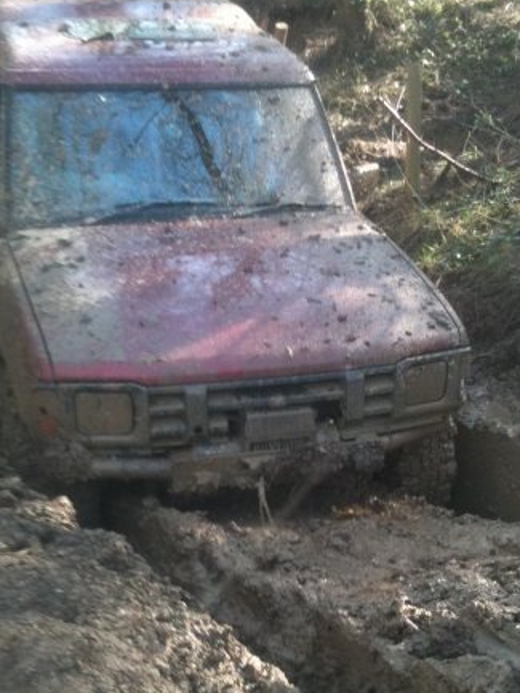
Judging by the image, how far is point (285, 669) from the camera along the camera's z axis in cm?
433

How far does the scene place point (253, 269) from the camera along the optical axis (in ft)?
17.4

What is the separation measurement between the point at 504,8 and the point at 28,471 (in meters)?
8.79

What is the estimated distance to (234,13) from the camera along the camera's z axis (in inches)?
272

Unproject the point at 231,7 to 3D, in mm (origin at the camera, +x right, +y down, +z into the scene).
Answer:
(-161, -1915, 7026)

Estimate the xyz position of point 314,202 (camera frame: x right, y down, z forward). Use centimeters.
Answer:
(27, -70, 599)

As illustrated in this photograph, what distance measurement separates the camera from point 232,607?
4.64 meters

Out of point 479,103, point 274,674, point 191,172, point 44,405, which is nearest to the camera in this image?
point 274,674

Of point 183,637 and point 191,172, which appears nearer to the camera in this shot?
point 183,637

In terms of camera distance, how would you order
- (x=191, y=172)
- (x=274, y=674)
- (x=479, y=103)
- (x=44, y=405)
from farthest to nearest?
(x=479, y=103), (x=191, y=172), (x=44, y=405), (x=274, y=674)

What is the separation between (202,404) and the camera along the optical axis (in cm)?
480

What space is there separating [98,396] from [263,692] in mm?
1417

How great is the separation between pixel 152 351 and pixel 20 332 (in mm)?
579

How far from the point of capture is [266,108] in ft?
19.9

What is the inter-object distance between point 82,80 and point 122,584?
2633mm

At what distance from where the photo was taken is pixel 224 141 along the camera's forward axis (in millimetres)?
5912

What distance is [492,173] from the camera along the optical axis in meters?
8.97

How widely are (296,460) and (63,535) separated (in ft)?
3.40

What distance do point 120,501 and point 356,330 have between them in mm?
1246

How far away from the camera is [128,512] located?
5196mm

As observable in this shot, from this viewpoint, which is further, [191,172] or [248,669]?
[191,172]

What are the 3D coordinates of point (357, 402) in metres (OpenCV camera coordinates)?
(0.40, 0.23, 5.03)

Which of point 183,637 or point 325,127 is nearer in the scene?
point 183,637
